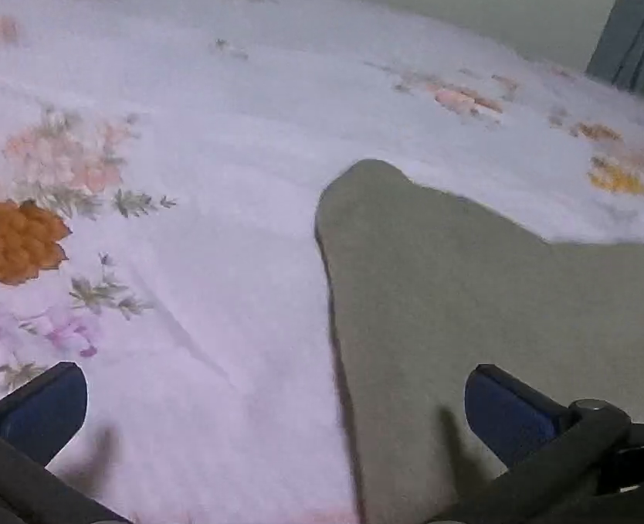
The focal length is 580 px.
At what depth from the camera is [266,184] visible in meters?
0.345

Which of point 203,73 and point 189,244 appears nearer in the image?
point 189,244

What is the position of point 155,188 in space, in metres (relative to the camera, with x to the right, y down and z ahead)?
(-0.092, -0.040, 0.311)

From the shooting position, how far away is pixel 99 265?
25.0 centimetres

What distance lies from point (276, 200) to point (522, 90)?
0.564 metres

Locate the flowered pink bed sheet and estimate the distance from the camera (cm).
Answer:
(201, 129), 38.2 cm

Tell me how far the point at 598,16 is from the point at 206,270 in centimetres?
169.8

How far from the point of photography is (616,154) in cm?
66.4

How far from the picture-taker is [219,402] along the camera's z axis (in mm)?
206

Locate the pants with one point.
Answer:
(549, 353)

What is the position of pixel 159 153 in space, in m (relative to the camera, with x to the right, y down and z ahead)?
(-0.099, -0.066, 0.341)

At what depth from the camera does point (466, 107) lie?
0.594 metres

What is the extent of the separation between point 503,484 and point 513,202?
0.375m

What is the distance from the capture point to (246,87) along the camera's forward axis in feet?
1.536

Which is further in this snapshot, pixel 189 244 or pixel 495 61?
pixel 495 61

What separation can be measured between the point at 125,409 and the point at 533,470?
0.497ft

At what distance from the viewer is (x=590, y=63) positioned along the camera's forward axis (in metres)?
1.579

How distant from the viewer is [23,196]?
0.888 feet

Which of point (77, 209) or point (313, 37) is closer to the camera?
point (77, 209)
